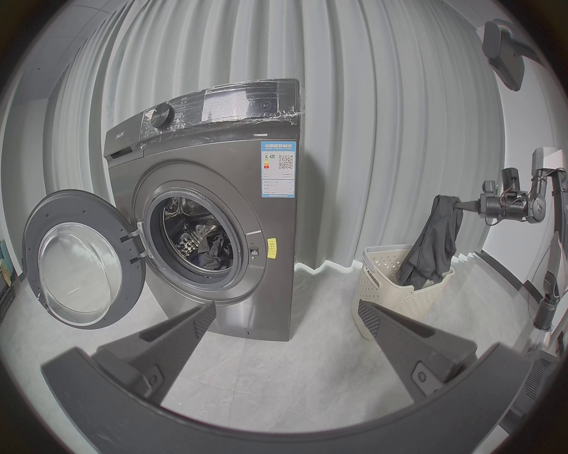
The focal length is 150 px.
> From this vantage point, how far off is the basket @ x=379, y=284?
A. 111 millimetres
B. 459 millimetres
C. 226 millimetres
B. 459 millimetres
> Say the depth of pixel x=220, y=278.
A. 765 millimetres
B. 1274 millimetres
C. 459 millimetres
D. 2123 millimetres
C. 459 millimetres
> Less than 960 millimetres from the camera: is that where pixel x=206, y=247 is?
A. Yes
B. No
A. Yes
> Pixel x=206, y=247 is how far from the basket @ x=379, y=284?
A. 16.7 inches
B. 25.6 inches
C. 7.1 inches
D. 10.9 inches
B. 25.6 inches
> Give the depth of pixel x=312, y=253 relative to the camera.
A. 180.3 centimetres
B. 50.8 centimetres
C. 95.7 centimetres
C. 95.7 centimetres
